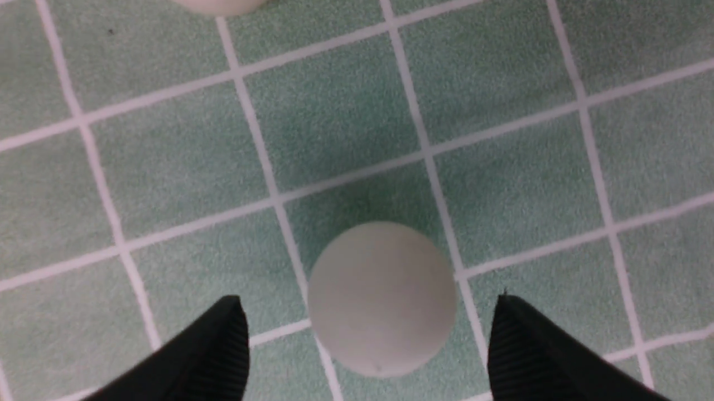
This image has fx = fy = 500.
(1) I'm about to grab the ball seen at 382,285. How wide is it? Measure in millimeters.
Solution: 41
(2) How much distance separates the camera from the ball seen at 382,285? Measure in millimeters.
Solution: 138
